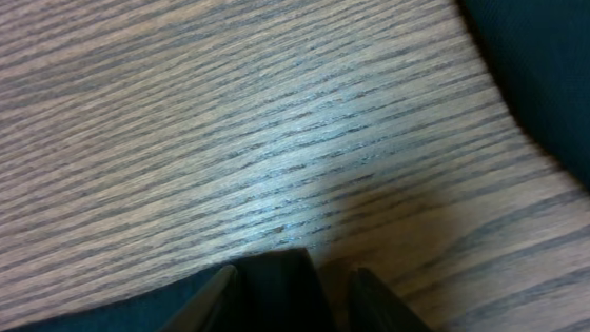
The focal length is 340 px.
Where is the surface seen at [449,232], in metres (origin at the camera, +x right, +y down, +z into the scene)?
(0.044, 0.019, 0.097)

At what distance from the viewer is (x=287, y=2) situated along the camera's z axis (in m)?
0.11

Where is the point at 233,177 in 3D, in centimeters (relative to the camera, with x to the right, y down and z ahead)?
(-1.9, 0.4, 10.8)

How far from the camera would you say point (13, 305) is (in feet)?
0.38

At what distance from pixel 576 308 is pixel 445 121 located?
0.197 ft

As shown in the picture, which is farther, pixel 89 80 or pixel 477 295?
pixel 89 80

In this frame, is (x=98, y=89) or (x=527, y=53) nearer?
(x=527, y=53)

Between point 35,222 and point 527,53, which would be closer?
point 527,53

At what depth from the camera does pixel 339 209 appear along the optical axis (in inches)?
4.01

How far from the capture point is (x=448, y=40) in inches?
4.00

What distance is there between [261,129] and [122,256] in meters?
0.06

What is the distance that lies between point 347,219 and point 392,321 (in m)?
0.04

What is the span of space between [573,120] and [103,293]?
14.6cm

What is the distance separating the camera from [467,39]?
0.10m

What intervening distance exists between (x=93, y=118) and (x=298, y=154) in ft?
0.24

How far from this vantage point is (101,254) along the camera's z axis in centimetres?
11.2

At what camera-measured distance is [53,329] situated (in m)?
0.11

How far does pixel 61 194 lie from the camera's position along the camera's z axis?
0.12 meters

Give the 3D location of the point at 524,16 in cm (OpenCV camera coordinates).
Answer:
(6.2, -4.1, 9.1)

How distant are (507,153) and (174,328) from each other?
0.311ft

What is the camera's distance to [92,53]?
119 millimetres
